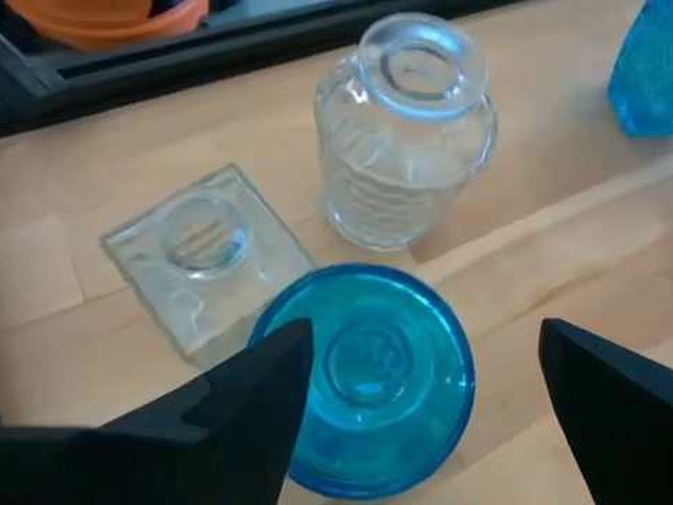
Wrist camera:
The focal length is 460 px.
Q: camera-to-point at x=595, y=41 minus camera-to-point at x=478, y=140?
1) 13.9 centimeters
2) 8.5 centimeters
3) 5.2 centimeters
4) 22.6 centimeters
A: 1
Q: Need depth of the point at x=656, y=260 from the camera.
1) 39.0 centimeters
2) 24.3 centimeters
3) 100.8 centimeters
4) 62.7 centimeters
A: 2
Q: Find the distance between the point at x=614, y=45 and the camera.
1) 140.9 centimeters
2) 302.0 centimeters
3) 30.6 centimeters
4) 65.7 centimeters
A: 3
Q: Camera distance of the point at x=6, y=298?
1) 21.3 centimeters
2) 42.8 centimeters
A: 1
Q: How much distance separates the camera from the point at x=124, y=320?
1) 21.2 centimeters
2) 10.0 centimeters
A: 1
